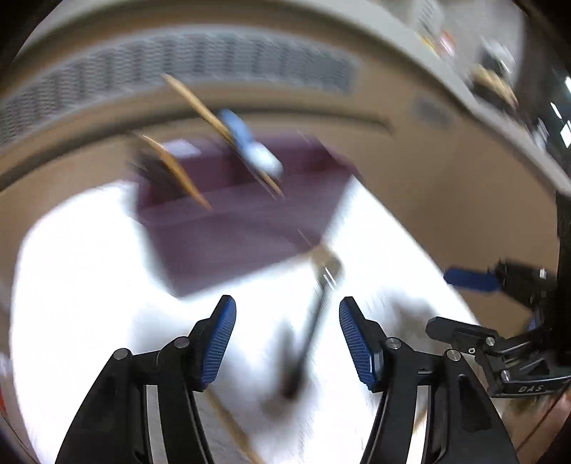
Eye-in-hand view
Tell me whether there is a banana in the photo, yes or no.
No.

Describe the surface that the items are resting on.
They are on a white tabletop.

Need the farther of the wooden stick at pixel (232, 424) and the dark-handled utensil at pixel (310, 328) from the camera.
The dark-handled utensil

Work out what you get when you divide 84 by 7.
Dividing 84 by 7 gives 12.

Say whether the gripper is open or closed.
It's open.

